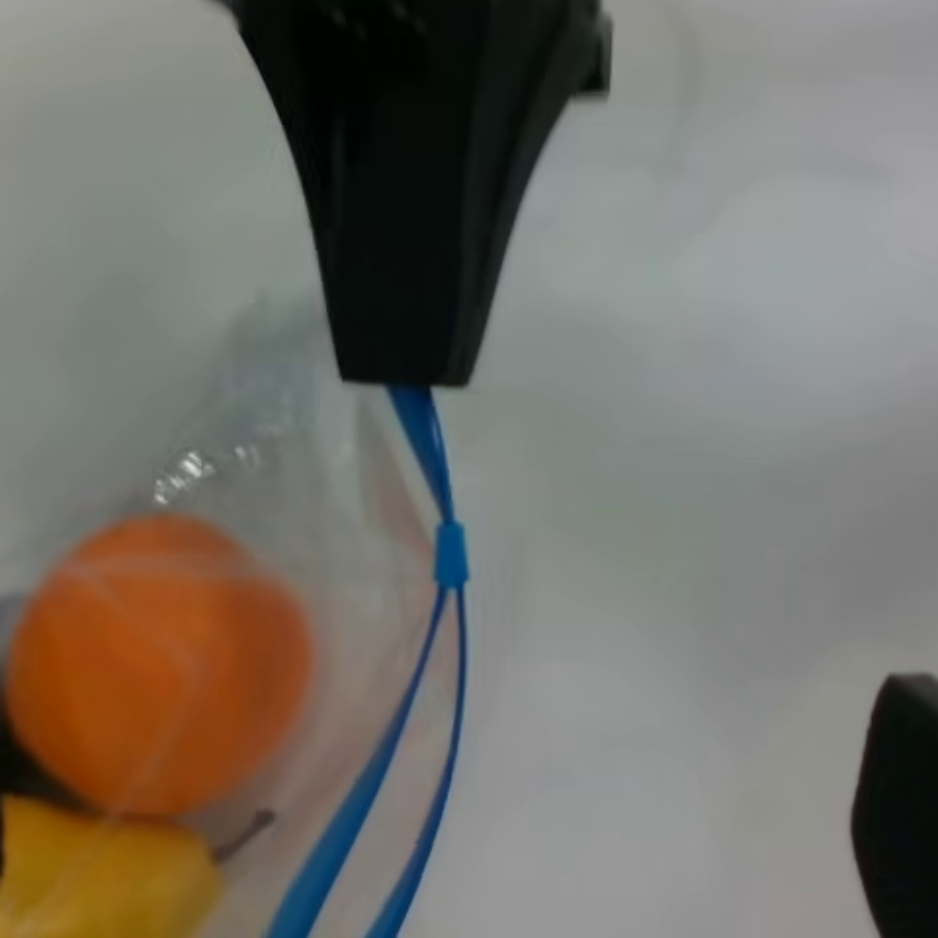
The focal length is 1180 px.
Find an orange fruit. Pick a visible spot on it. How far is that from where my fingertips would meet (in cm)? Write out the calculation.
Where the fingertips would meet: pixel (432, 765), depth ≈ 12.4 cm
Orange fruit: pixel (157, 667), depth ≈ 30.5 cm
Ahead = object depth - fingertip depth = 30.5 - 12.4 = 18.1 cm
Right of the fingertips ≈ -6.6 cm
Down from the fingertips ≈ 1.9 cm
Straight-line distance = √(ahead² + right² + down²) = √(18.1² + (-6.6)² + 1.9²) = 19.4 cm
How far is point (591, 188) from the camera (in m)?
0.395
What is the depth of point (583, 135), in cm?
40.5
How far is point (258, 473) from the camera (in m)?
0.394
